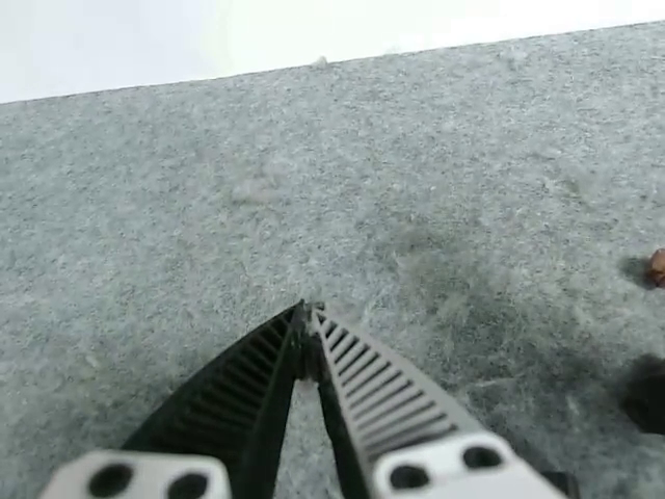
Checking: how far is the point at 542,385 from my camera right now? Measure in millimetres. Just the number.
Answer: 196
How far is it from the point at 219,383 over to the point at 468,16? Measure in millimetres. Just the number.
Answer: 384
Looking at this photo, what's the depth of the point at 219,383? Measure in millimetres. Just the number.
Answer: 100
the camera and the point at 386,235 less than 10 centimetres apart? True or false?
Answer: false
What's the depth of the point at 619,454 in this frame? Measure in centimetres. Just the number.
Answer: 17.5
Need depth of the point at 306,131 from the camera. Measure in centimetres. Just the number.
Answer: 34.3
